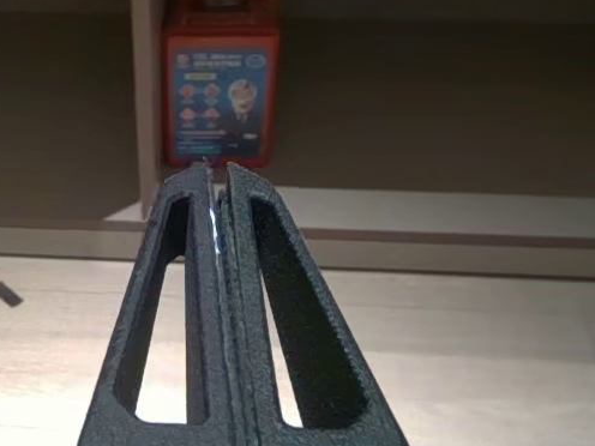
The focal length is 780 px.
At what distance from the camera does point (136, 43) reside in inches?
30.38

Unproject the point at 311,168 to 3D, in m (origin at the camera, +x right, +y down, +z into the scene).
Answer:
(0.013, -0.072, 1.042)

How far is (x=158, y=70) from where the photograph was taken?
860mm

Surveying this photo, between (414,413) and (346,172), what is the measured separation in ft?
1.064

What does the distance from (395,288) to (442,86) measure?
34.3cm

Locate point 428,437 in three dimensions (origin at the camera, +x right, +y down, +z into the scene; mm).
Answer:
(133, 226, 863)

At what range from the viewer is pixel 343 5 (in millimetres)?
1305

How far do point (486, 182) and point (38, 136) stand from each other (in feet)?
1.942

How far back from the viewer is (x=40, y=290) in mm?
933

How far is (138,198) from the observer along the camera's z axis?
957 millimetres

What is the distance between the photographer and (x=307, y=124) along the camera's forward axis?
1.105 meters

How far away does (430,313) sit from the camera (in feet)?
3.237

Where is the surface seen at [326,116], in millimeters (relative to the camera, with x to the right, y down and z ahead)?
(36, -149, 1118)

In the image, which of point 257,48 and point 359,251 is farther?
point 359,251

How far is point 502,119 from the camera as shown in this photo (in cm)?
115.2

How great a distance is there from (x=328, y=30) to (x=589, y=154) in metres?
0.428

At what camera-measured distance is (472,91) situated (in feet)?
3.910

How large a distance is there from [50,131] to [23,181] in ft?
0.341

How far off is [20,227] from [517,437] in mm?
612
